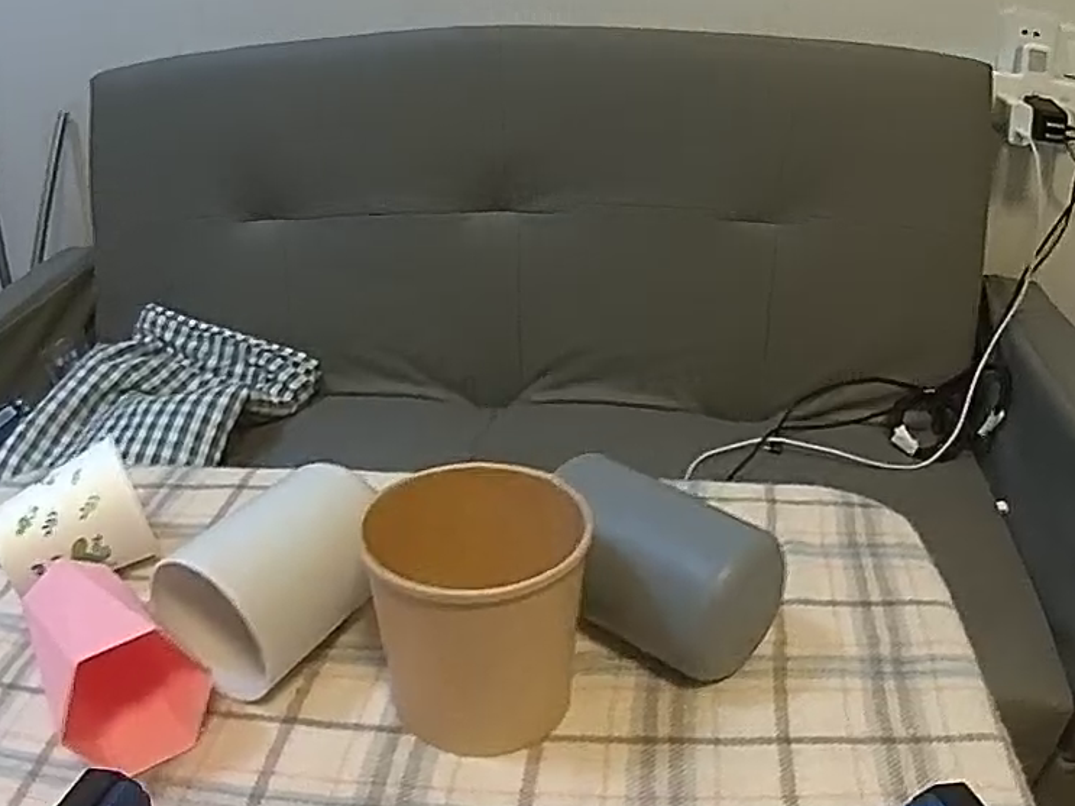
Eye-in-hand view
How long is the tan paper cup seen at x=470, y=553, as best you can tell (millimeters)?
114
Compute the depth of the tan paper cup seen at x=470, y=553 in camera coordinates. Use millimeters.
364
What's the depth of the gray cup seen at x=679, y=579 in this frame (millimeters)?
349
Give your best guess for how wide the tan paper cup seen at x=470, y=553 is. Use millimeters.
71
